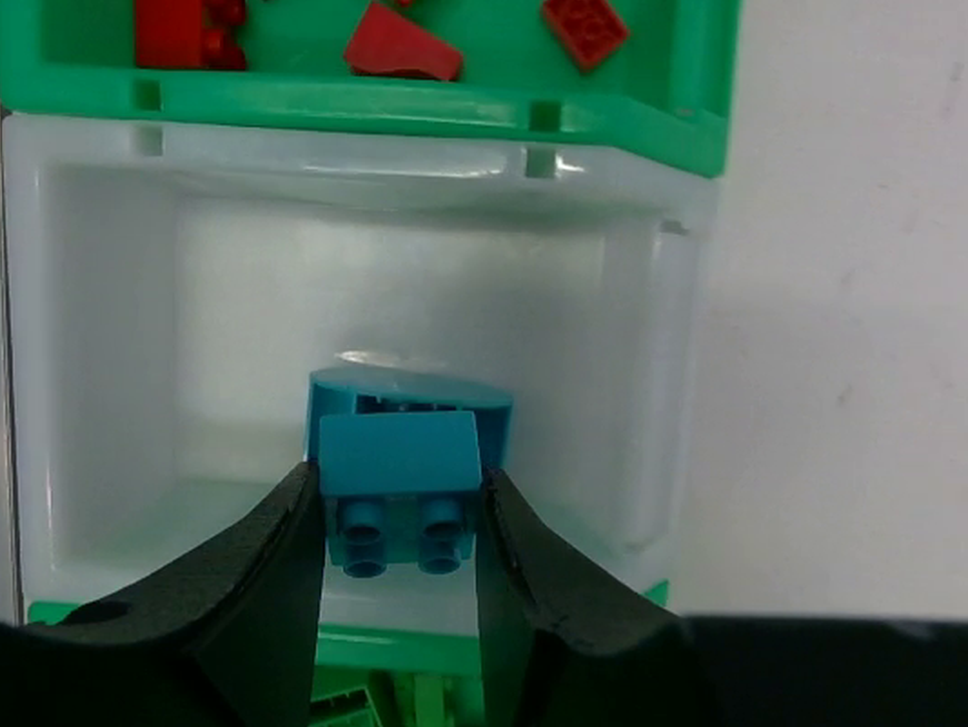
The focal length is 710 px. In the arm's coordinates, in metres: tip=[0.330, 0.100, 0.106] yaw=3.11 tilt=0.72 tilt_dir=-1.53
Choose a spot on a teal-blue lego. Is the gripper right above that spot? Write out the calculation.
Teal-blue lego: pixel (395, 475)
Where the gripper would land: (403, 477)
Offset right in the picture: about 0.000 m
Offset up in the picture: about 0.003 m
Picture right, in the arm's axes = (cos(yaw), sin(yaw)) = (cos(3.11), sin(3.11)) = (-1.000, 0.032)
Picture up, in the arm's axes = (-sin(yaw), cos(yaw)) = (-0.032, -1.000)
Move = offset right * picture right + offset up * picture up = 0.000 * (-1.000, 0.032) + 0.003 * (-0.032, -1.000) = (0.000, -0.003) m
Goal = tip + move = (0.330, 0.100) + (0.000, -0.003) = (0.330, 0.097) m
Distance to move = sqrt(0.000^2 + (-0.003)^2) = 0.003 m
Lined up (within 0.02 m)? 0.003 < 0.02, so yes
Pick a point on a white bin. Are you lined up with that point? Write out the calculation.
White bin: pixel (106, 315)
Where the gripper would land: (403, 477)
Offset right in the picture: about -0.085 m
Offset up in the picture: about 0.030 m
Picture right, in the arm's axes = (cos(yaw), sin(yaw)) = (cos(3.11), sin(3.11)) = (-1.000, 0.032)
Picture up, in the arm's axes = (-sin(yaw), cos(yaw)) = (-0.032, -1.000)
Move = offset right * picture right + offset up * picture up = -0.085 * (-1.000, 0.032) + 0.030 * (-0.032, -1.000) = (0.084, -0.033) m
Goal = tip + move = (0.330, 0.100) + (0.084, -0.033) = (0.414, 0.067) m
Distance to move = sqrt(0.084^2 + (-0.033)^2) = 0.090 m
Lined up (within 0.02 m)? 0.090 >= 0.02, so no
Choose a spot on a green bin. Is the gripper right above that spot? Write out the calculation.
Green bin: pixel (651, 62)
Where the gripper would land: (403, 477)
Offset right in the picture: about 0.062 m
Offset up in the picture: about 0.102 m
Picture right, in the arm's axes = (cos(yaw), sin(yaw)) = (cos(3.11), sin(3.11)) = (-1.000, 0.032)
Picture up, in the arm's axes = (-sin(yaw), cos(yaw)) = (-0.032, -1.000)
Move = offset right * picture right + offset up * picture up = 0.062 * (-1.000, 0.032) + 0.102 * (-0.032, -1.000) = (-0.065, -0.100) m
Goal = tip + move = (0.330, 0.100) + (-0.065, -0.100) = (0.265, 0.000) m
Distance to move = sqrt((-0.065)^2 + (-0.100)^2) = 0.119 m
Lined up (within 0.02 m)? 0.119 >= 0.02, so no
